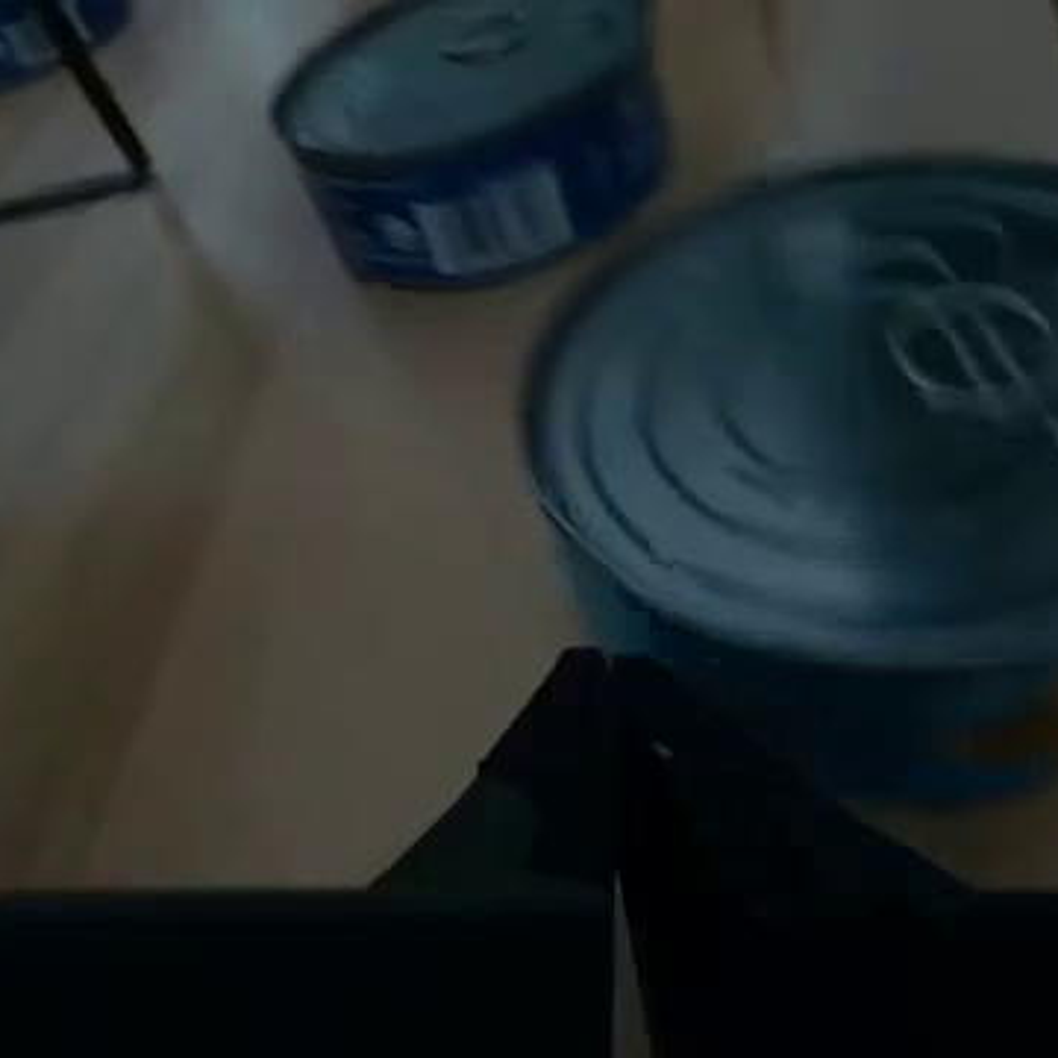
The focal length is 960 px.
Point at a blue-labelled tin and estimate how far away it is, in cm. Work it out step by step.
Pixel: (468, 113)
Opposite edges: (286, 144), (668, 144)
Size in the image = 668 - 286 = 382 px
Actual size: about 7.9 cm
Distance from the camera = focal length * actual size / size in the image = 960 * 7.9 / 382 = 19.9 cm
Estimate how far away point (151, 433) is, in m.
0.196
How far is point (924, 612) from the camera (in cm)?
9.8
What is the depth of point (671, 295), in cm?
13.5
